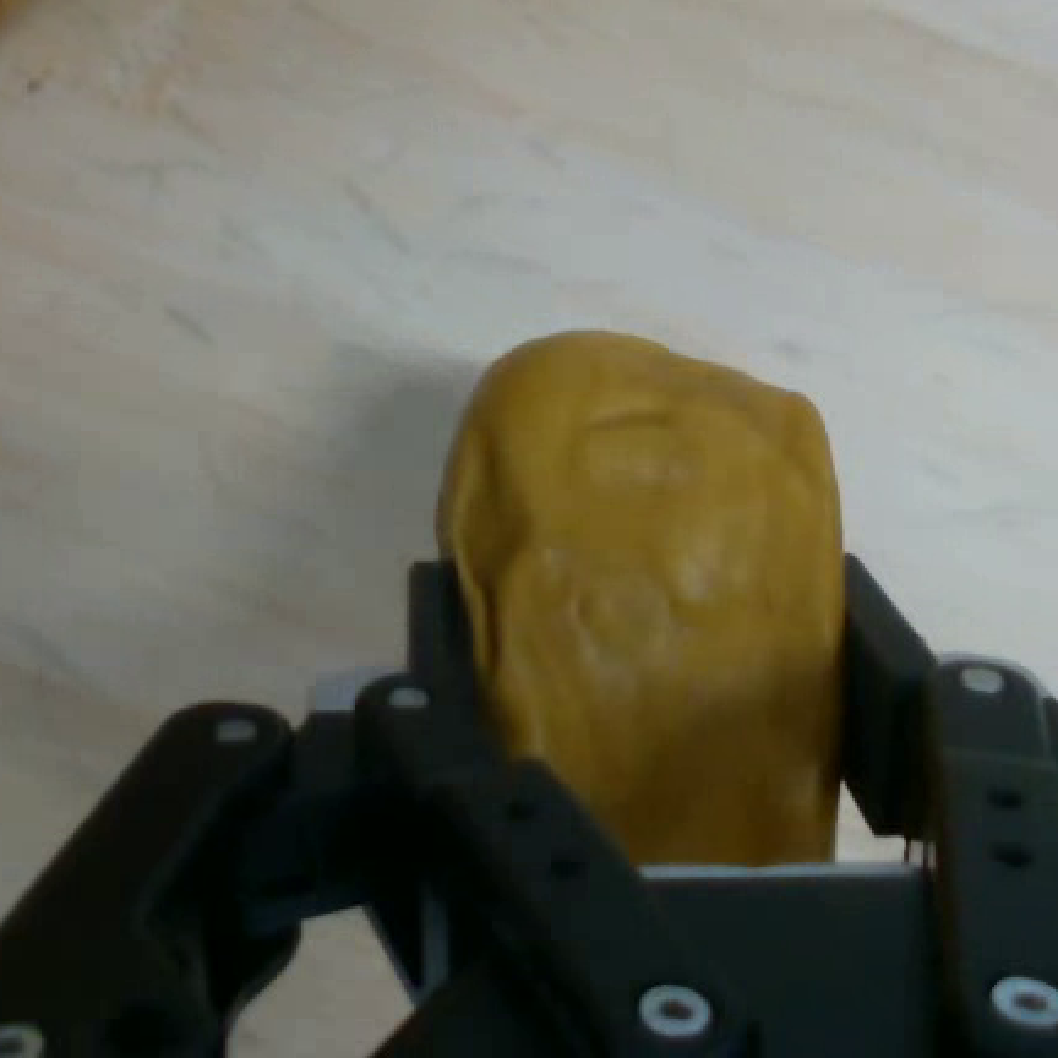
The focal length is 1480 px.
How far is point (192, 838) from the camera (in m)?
0.123
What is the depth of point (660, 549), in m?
0.166
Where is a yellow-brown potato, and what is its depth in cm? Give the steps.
Location: (642, 505)
Edges: (466, 598), (843, 598)
Span in the image = 843 - 466 = 377 px
Real span ≈ 4.3 cm
Distance = focal length * real span / span in the image = 1480 * 4.3 / 377 = 16.9 cm
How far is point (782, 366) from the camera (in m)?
0.262
